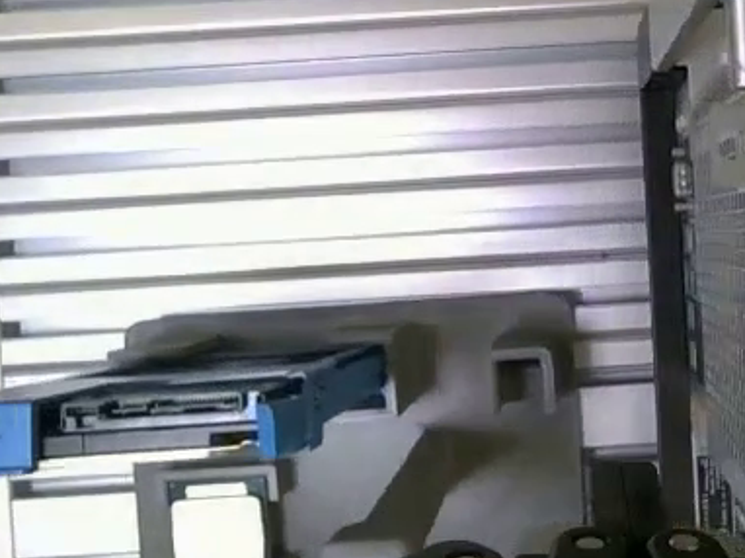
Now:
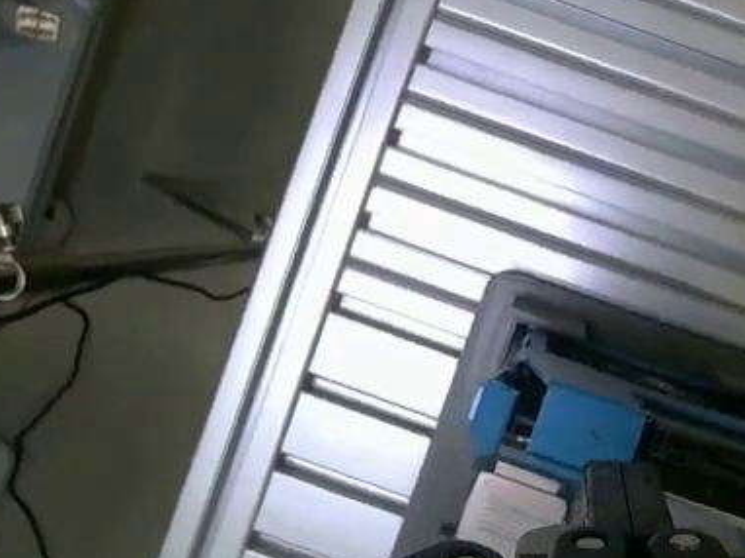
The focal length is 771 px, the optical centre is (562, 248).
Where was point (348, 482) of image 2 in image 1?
[97, 557]
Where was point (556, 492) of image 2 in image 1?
[246, 490]
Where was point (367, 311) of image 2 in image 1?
hidden
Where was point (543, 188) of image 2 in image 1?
[151, 237]
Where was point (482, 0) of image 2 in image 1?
[34, 101]
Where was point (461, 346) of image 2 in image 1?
hidden
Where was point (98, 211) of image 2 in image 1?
hidden
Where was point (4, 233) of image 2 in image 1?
out of view
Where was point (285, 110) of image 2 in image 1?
hidden
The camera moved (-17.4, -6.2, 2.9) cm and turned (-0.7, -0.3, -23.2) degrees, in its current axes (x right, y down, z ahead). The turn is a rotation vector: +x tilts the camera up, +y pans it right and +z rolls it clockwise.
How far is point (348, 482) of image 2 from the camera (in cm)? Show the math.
In image 1: (97, 557)
Lens distortion: small
With the camera's turn undone = (97, 557) rotated by (0.7, 0.3, 23.2) degrees = (22, 340)
Parallax in x = 22 - 348 = -326 px
Pixels from centre = 22 - 562 = -540 px
Depth = (focal length × move right - pixels from centre × move ahead) / parallax = (771 × (-17.4) - (-540) × 2.9) / (-326) = (-13415.4 - (-1566)) / (-326) = -11849.4 / (-326) = 36.3 cm
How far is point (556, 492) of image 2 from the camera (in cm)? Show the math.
In image 1: (246, 490)
Lens distortion: small
With the camera's turn undone = (246, 490) rotated by (0.7, 0.3, 23.2) degrees = (184, 337)
Parallax in x = 184 - 556 = -372 px
Pixels from centre = 184 - 562 = -378 px
Depth = (focal length × move right - pixels from centre × move ahead) / parallax = (771 × (-17.4) - (-378) × 2.9) / (-372) = (-13415.4 - (-1096.2)) / (-372) = -12319.2 / (-372) = 33.1 cm
